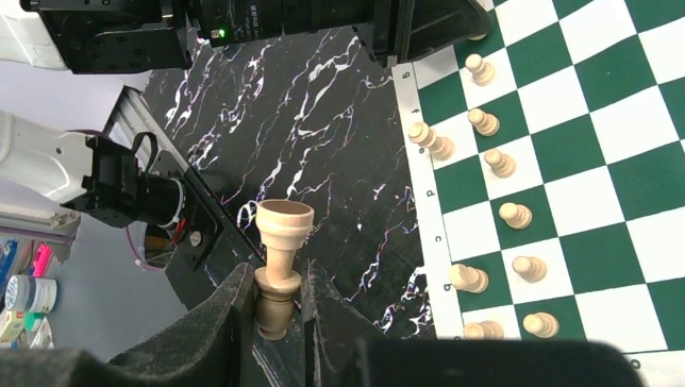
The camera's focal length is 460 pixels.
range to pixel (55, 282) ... 79.8 centimetres
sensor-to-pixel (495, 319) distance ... 31.6 centimetres
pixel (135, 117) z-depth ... 73.7 centimetres
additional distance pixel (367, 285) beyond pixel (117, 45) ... 11.8 centimetres
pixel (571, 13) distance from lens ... 33.4 centimetres
